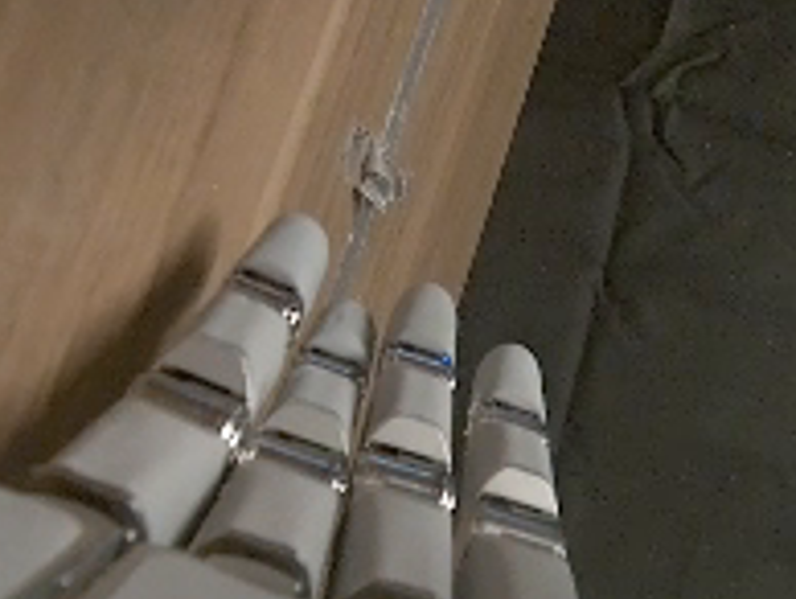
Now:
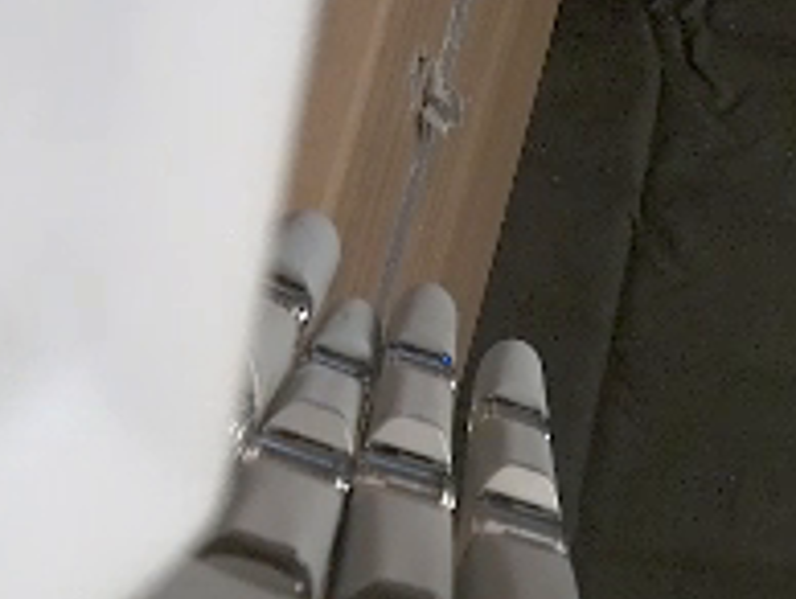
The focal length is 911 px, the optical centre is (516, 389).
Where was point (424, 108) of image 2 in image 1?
[361, 183]
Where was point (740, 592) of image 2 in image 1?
out of view
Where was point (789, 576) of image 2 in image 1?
out of view
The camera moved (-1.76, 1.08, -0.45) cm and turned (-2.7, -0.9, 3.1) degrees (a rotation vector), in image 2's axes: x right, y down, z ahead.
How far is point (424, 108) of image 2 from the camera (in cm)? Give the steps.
Same point in image 1: (361, 183)
Lens distortion: small, but non-square pixels can throw off triangulation
Estimated depth ≈ 28.2 cm
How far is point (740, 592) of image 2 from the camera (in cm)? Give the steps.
Same point in image 1: out of view, so can't triangulate
Estimated depth ≈ 54.6 cm
